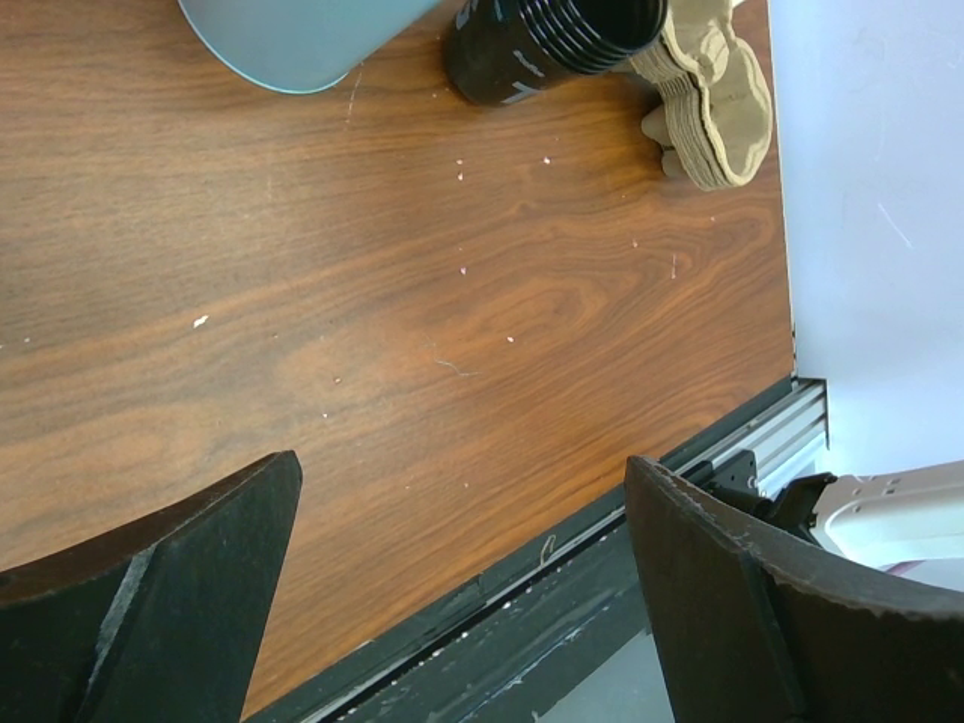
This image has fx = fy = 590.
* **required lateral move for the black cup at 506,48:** Right.
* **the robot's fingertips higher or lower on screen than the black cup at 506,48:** Lower.
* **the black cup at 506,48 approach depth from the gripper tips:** 0.28 meters.
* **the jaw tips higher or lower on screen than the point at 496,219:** Lower.
